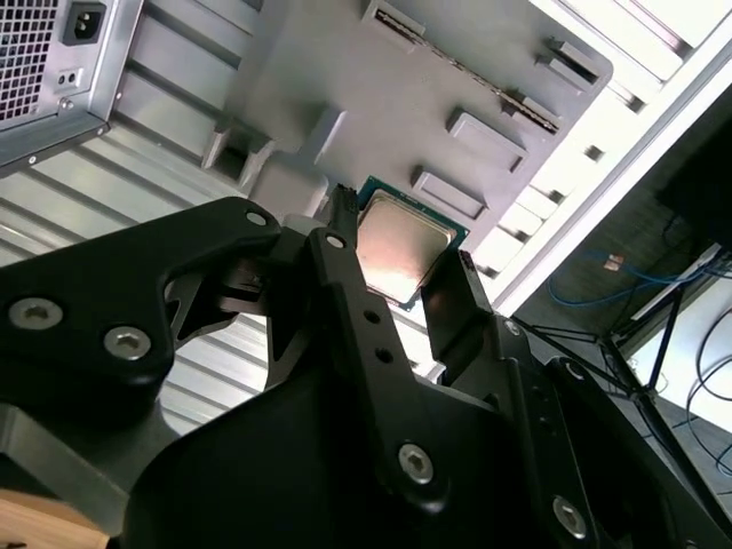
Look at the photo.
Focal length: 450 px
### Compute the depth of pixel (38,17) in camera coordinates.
22.7 cm.

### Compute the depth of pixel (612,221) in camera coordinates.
124.7 cm.

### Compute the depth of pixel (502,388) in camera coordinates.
9.5 cm.

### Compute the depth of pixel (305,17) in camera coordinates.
28.6 cm.

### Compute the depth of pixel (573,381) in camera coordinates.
10.9 cm.

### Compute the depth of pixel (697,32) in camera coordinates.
28.5 cm.

